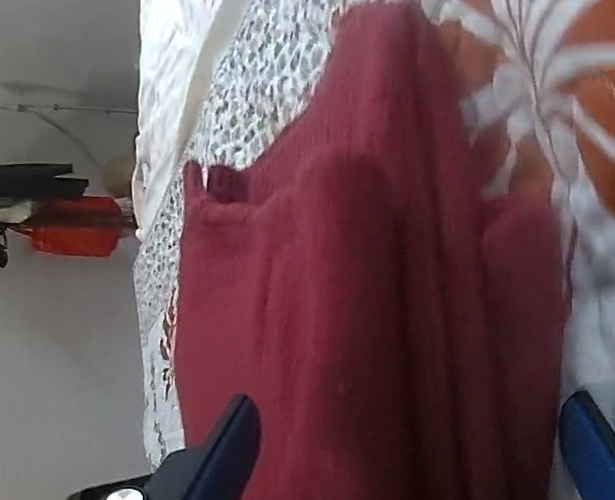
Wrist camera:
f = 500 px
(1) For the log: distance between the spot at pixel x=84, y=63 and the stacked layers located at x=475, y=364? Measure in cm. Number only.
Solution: 291
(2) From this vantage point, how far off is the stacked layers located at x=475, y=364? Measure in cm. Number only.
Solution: 10
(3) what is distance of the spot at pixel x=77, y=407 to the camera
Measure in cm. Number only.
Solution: 216
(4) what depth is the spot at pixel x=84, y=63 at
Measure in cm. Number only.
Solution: 247
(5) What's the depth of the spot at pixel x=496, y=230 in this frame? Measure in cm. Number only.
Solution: 11
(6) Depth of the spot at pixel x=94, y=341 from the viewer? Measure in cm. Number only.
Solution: 231
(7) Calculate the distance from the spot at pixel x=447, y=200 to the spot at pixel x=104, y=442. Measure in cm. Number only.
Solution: 247
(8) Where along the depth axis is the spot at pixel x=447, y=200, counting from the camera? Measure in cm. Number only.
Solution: 12
